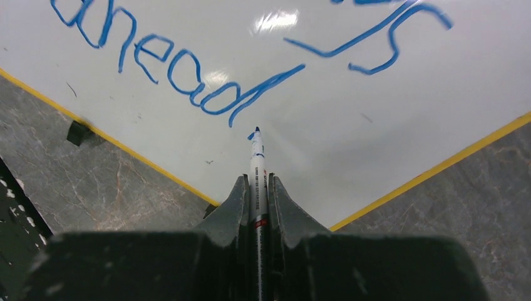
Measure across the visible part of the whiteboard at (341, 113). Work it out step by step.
Real size ≈ 34.3 cm
Opposite edges: (74, 113), (525, 113)
Apparent size = 525 - 74 = 451 px
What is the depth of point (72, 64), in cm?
21.4
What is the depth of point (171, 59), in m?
0.192
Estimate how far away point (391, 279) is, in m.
0.030
